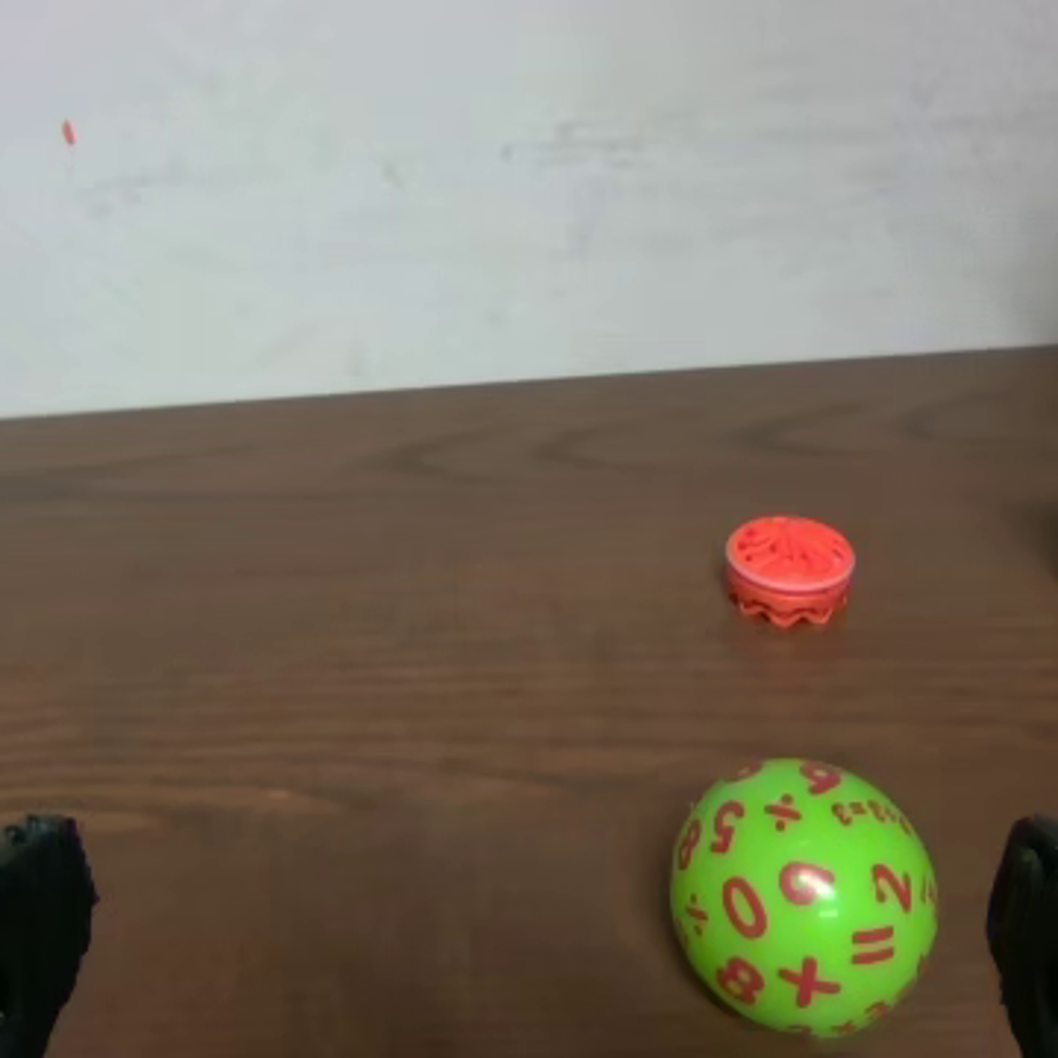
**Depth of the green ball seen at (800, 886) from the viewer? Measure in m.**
Roughly 0.21 meters from the viewpoint.

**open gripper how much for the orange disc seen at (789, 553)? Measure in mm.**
About 49 millimeters across.

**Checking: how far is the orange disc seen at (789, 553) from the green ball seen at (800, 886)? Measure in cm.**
Estimated: 20 centimeters.

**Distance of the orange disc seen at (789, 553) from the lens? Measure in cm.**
About 39 centimeters.

